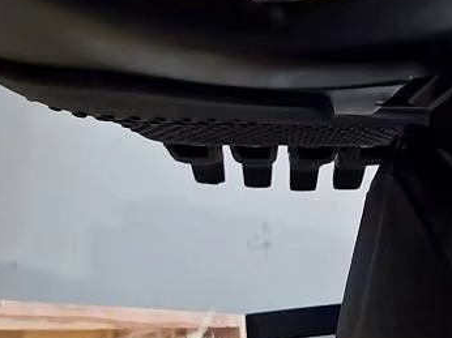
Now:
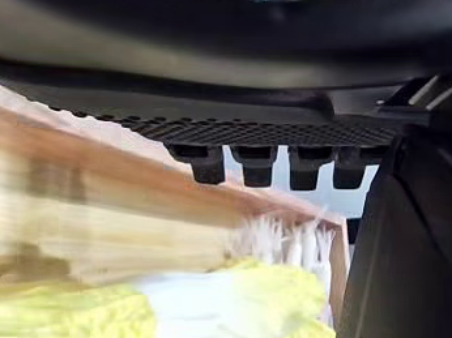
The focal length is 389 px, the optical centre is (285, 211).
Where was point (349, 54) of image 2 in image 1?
on the gripper
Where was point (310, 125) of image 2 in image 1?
on the gripper
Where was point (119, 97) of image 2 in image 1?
on the gripper
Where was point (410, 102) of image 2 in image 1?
on the gripper
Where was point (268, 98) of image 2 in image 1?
on the gripper
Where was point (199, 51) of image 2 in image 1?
on the gripper
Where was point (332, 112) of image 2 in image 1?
on the gripper
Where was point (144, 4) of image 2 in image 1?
on the gripper
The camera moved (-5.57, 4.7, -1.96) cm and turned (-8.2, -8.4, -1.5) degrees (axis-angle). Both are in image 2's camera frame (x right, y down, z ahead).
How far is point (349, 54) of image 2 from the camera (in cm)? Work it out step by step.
Same point in image 1: it moves with the camera, so can't triangulate
Depth by eye ≈ 5.1 cm
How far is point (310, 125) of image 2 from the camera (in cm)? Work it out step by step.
Same point in image 1: it moves with the camera, so can't triangulate
Depth by eye ≈ 7.3 cm
